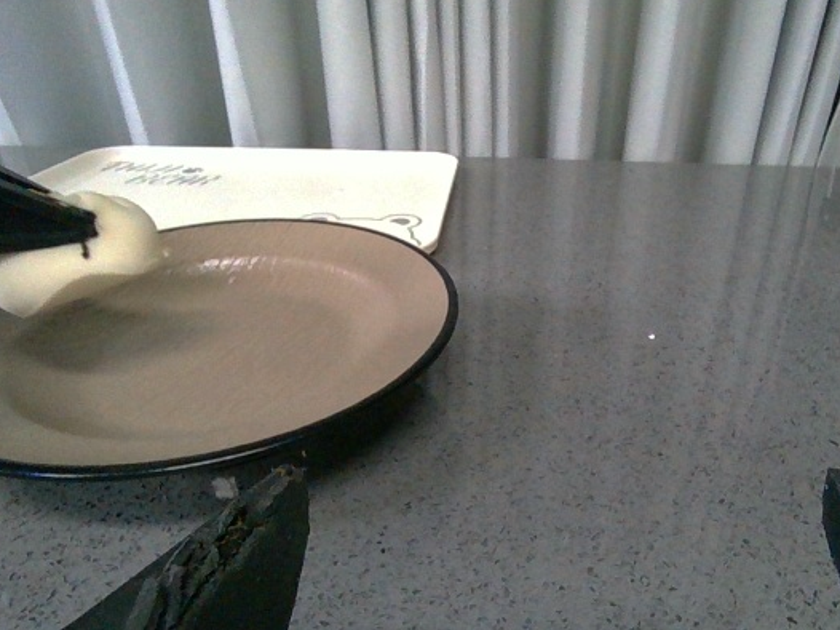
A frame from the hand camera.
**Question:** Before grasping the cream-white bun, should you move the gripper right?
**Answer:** nope

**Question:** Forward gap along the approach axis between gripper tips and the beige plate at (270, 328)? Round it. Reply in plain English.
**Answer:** Approximately 8 inches.

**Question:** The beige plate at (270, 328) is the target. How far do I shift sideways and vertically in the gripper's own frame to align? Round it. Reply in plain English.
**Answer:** Go 5 inches to the left and 4 inches down.

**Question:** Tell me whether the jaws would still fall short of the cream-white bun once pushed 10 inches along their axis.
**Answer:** nope

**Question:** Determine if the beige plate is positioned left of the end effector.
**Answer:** yep

